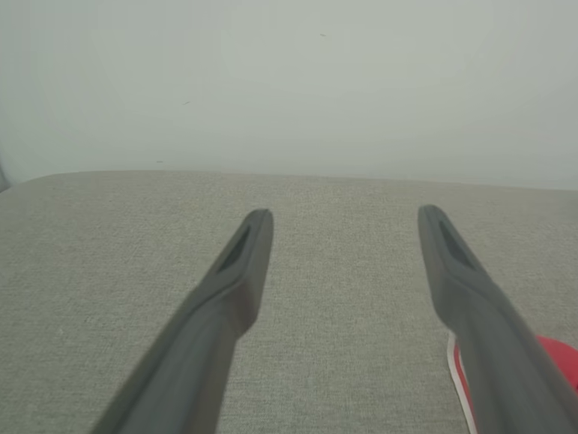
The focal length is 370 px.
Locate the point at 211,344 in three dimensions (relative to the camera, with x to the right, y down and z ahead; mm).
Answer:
(-14, 23, 72)

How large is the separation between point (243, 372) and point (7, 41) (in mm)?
646

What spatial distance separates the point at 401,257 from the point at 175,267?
200mm

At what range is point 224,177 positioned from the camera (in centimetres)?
49.9

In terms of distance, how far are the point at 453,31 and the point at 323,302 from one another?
470 millimetres

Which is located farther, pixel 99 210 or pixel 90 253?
pixel 99 210

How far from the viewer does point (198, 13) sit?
553 millimetres

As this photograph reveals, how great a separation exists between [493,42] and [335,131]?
294mm

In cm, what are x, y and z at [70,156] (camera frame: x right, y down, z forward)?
(-38.0, -10.9, 72.1)

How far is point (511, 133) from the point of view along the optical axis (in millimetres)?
593

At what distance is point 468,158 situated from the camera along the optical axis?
62.9 centimetres

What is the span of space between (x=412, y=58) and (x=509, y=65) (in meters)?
0.163

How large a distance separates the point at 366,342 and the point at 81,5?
61.1 centimetres

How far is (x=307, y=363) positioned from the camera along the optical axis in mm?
259

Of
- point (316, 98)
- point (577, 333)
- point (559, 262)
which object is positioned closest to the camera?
point (577, 333)

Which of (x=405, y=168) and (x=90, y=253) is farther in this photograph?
(x=405, y=168)

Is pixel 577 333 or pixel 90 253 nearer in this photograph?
pixel 577 333

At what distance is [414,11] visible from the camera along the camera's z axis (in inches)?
19.99

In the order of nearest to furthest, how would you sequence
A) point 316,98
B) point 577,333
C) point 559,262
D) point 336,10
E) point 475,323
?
point 475,323 < point 577,333 < point 559,262 < point 336,10 < point 316,98

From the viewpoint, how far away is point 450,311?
76 millimetres

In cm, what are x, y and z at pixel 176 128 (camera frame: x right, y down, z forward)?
(-18.8, -15.1, 66.6)

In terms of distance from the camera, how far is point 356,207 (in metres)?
0.419

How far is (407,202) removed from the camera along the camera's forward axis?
427 mm
